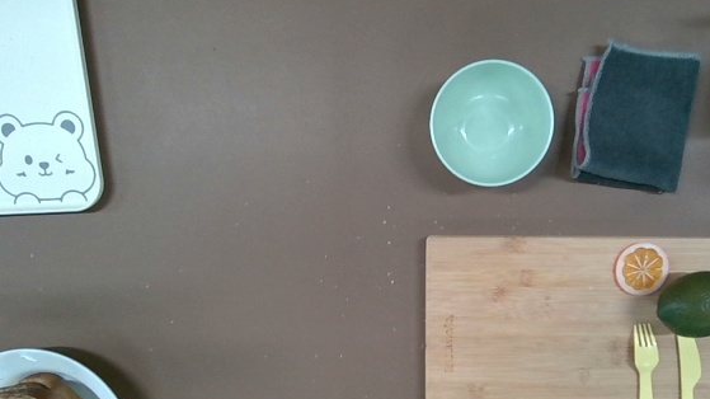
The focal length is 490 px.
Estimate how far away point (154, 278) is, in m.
0.577
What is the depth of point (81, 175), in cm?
55.5
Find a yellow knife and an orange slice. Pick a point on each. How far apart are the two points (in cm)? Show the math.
Yellow knife: at (687, 347), depth ≈ 54.2 cm
Orange slice: at (642, 264), depth ≈ 52.8 cm
Gap in the image plane ≈ 10.9 cm
Depth gap = 54.2 - 52.8 = 1.4 cm
Distance = sqrt(gap in the image plane^2 + depth gap^2) = sqrt(10.9^2 + 1.4^2) = 11.0 cm
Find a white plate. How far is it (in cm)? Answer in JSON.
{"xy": [20, 362], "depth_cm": 57.2}
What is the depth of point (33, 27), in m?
0.534
